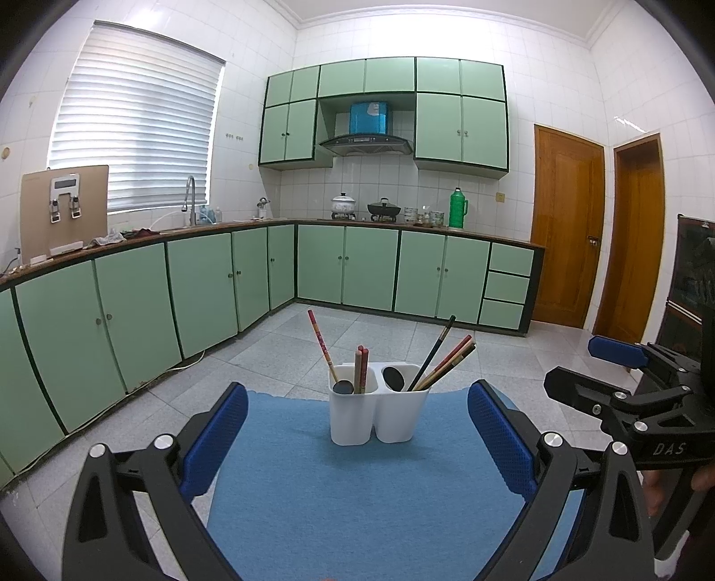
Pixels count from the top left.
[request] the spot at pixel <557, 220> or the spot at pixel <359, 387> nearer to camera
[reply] The spot at pixel <359, 387>
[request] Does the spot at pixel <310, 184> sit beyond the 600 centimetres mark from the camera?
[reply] No
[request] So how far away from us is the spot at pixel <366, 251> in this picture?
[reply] 226 centimetres
